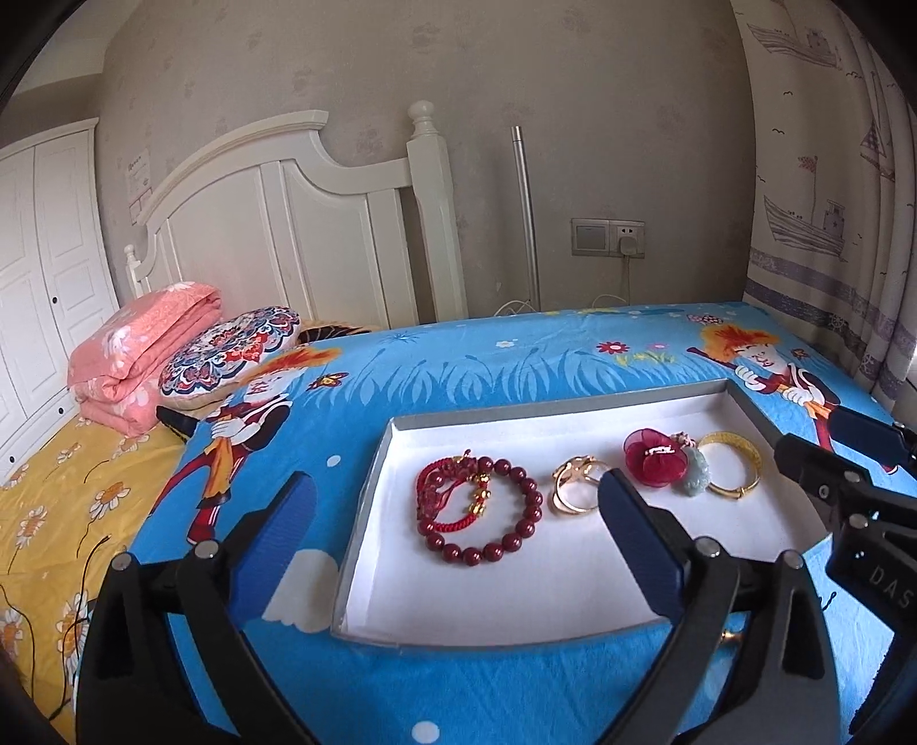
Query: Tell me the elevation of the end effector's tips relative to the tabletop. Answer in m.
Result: The fingertips are 0.090 meters off the tabletop.
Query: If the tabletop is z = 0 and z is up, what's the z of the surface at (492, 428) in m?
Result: Relative to the tabletop, the height of the surface at (492, 428) is 0.018 meters.
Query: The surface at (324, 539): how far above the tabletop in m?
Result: Measured up from the tabletop, the surface at (324, 539) is at 0.000 meters.
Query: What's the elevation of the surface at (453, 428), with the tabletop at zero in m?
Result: Relative to the tabletop, the height of the surface at (453, 428) is 0.019 meters.
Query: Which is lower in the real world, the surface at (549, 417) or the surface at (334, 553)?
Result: The one that's lower is the surface at (334, 553).
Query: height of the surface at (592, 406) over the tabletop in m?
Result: Measured up from the tabletop, the surface at (592, 406) is at 0.025 meters.
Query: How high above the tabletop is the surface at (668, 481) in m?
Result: Measured up from the tabletop, the surface at (668, 481) is at 0.017 meters.
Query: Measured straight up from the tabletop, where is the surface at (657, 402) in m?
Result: The surface at (657, 402) is 0.022 meters above the tabletop.
